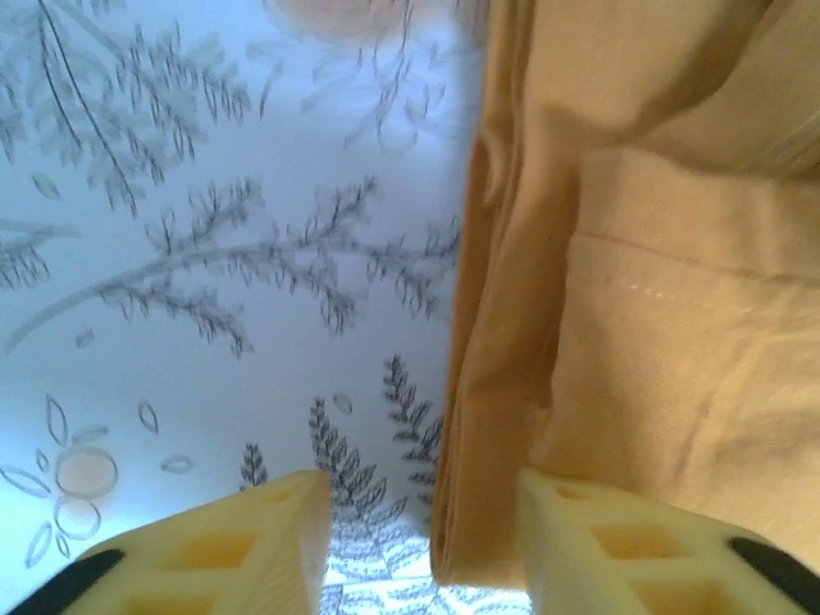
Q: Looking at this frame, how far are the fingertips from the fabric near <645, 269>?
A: 5.7 cm.
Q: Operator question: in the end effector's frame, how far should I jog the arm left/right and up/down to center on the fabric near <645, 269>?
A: Right: 3.9 cm; up: 3.9 cm.
